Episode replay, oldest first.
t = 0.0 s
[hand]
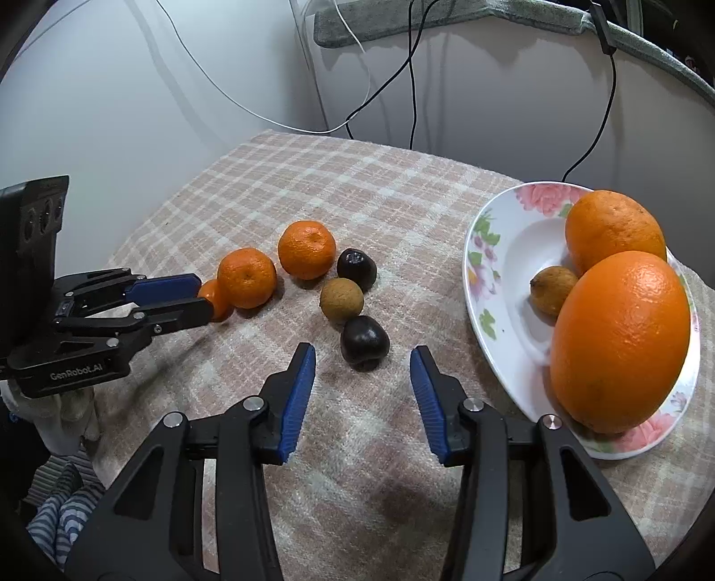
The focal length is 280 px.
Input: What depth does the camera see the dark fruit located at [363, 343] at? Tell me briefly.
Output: It's about 124 mm away.
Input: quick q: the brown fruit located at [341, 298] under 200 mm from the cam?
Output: yes
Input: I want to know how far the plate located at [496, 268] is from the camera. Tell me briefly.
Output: The depth is 129 mm.
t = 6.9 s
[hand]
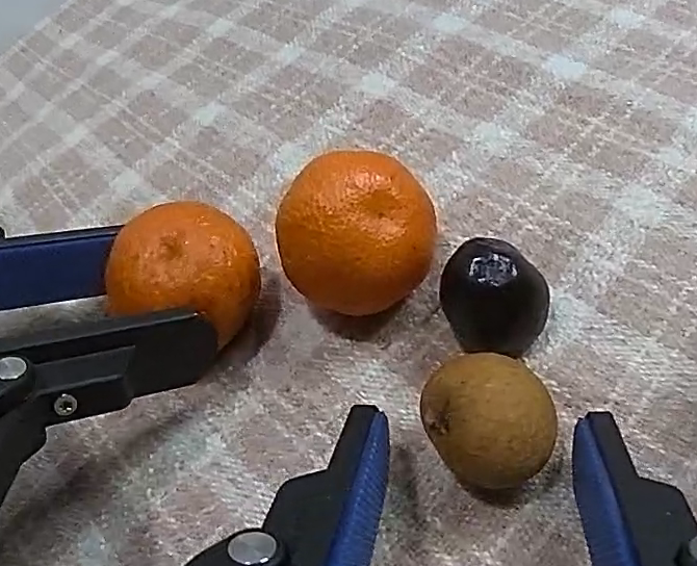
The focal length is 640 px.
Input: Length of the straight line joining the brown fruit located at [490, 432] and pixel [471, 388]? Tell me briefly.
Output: approx 8 mm
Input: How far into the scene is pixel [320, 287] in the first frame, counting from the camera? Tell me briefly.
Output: That's 169 mm.
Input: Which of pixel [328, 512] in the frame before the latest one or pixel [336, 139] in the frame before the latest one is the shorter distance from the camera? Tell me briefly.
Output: Pixel [328, 512] in the frame before the latest one is in front.
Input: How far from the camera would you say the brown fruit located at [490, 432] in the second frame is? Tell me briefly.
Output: About 107 mm.
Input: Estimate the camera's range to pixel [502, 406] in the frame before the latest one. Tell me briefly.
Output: Somewhere near 108 mm.
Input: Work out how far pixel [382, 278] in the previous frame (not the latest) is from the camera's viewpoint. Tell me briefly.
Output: Looks like 165 mm.
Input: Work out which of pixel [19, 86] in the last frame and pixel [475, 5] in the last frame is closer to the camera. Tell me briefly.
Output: Looks like pixel [475, 5] in the last frame.
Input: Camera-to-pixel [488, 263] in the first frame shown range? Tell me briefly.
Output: 128 mm.
